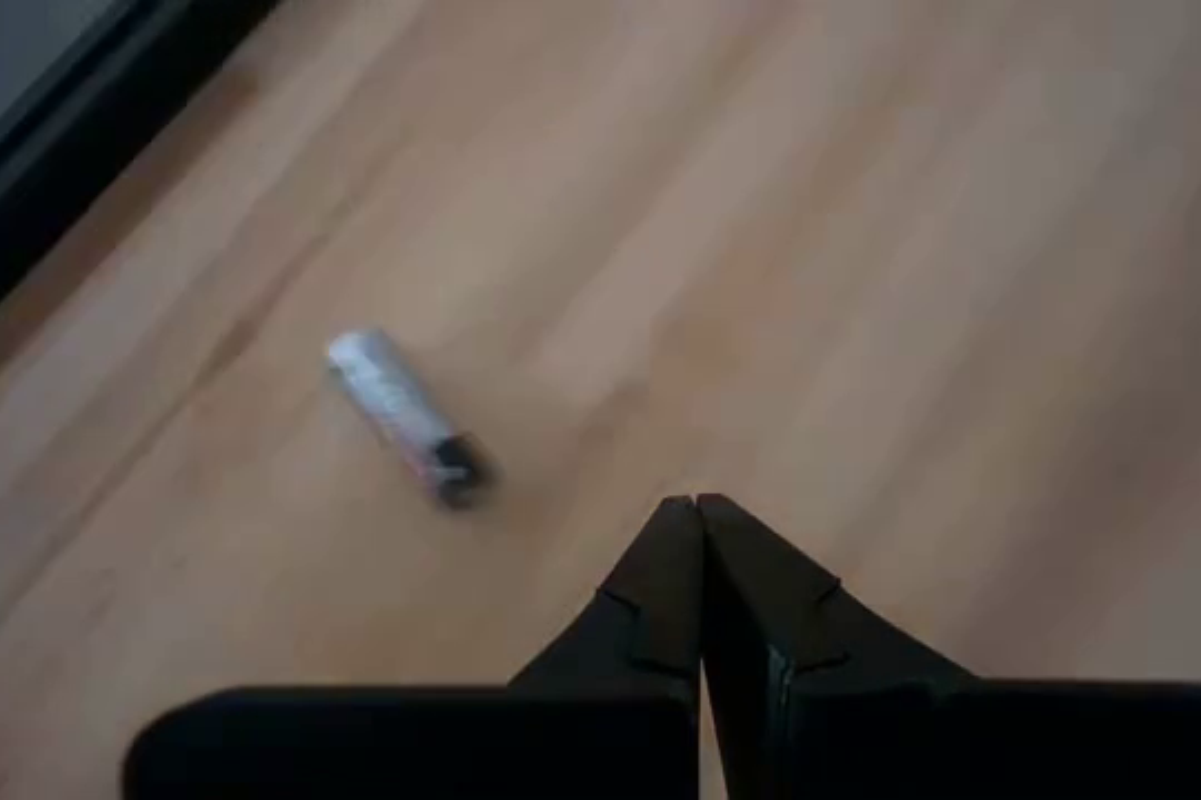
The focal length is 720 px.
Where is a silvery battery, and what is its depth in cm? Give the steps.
Location: (403, 414)
Edge pixels: (383, 432), (431, 396)
Span in pixels = √((431 - 383)² + (432 - 396)²) = 60 px
Physical span ≈ 1.5 cm
Distance from the camera = focal length × physical span / span in pixels = 720 × 1.5 / 60 = 18.0 cm
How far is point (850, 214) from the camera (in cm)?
18.2
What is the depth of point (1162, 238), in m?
0.172
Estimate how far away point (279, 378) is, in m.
0.185
